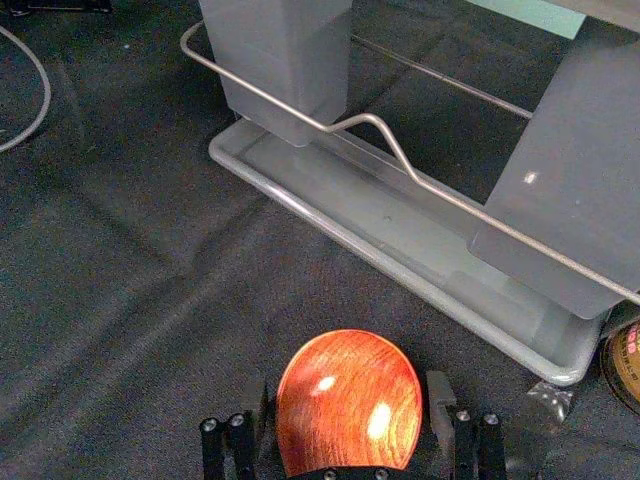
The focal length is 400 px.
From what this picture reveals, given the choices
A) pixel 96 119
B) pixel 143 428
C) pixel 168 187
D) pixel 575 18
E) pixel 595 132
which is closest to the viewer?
pixel 595 132

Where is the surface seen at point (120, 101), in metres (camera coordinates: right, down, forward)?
(-0.148, -0.104, 0.291)

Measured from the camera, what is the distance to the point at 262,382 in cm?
17.7

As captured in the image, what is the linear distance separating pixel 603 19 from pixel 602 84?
0.066ft

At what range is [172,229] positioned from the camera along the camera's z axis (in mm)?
236

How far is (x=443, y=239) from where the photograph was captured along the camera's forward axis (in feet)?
0.722

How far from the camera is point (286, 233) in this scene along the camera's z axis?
233mm

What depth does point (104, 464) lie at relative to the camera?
0.577 feet

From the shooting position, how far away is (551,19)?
0.325m

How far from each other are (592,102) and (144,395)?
211mm

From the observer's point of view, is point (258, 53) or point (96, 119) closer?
point (258, 53)

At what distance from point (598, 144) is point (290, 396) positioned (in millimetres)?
141

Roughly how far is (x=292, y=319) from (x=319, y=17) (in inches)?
5.61

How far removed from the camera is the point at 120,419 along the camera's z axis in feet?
0.609

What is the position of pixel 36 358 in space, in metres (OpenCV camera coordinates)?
(-0.146, 0.061, 0.201)

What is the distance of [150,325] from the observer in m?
0.208

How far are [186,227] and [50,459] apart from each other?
13.0cm

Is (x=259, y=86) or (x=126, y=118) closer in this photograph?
(x=259, y=86)

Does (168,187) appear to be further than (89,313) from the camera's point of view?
Yes

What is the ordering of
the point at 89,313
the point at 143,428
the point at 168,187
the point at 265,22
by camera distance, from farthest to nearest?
the point at 168,187, the point at 89,313, the point at 143,428, the point at 265,22

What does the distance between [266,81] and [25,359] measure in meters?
0.187

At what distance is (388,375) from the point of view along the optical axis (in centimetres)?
16.5

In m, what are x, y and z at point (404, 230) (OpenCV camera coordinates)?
(0.048, -0.006, 0.224)
